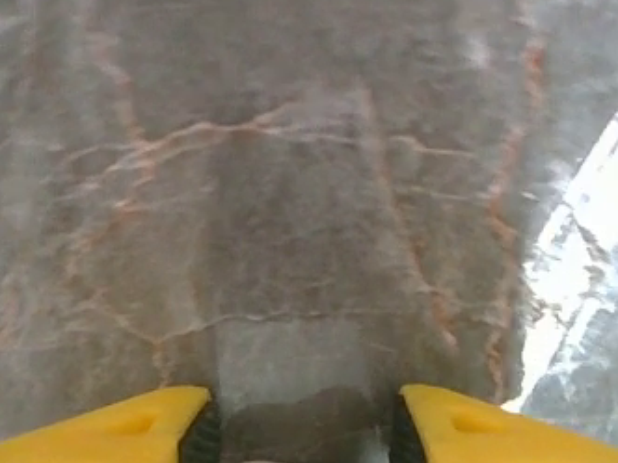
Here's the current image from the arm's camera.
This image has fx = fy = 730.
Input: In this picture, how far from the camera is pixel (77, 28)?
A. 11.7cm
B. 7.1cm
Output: B
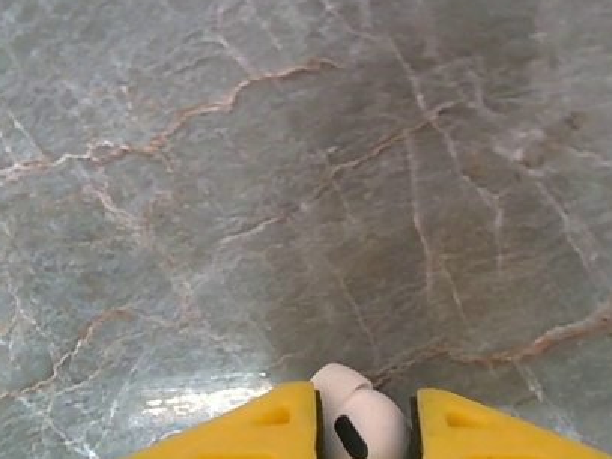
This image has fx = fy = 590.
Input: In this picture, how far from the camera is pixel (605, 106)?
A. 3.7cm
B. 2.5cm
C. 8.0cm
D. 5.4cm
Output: C
